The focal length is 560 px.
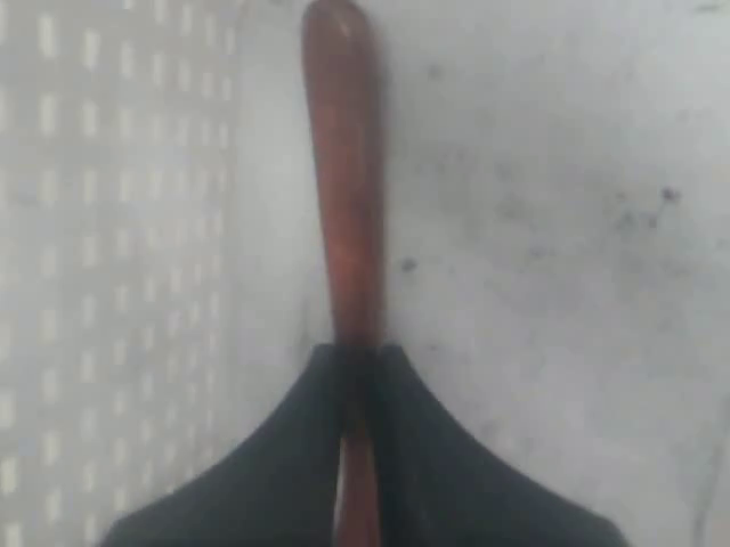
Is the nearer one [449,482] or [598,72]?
[449,482]

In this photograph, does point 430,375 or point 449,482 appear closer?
point 449,482

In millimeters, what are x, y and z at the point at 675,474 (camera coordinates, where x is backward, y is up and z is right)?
(-132, -53, 73)

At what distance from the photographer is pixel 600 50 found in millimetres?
118

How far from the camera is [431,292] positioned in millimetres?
135

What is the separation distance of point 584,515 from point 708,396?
0.091 meters

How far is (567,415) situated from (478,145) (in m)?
0.067

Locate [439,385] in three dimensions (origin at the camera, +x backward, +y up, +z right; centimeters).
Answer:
(-13.9, -3.4, 1.9)

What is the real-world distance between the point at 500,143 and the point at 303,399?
71 mm

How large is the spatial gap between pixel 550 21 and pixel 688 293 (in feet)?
0.216

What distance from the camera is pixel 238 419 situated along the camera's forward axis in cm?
15.3

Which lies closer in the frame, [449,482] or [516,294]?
[449,482]

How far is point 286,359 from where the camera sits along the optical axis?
147 millimetres

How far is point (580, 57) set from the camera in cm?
11.9

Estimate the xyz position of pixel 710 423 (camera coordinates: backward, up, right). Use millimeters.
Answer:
(-128, -39, 78)

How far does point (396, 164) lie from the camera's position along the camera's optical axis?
5.15 inches

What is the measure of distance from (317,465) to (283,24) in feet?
0.329

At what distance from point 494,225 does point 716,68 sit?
0.176 feet

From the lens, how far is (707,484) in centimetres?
13.0

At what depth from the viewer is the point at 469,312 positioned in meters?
0.134

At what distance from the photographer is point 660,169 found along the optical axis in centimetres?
12.0
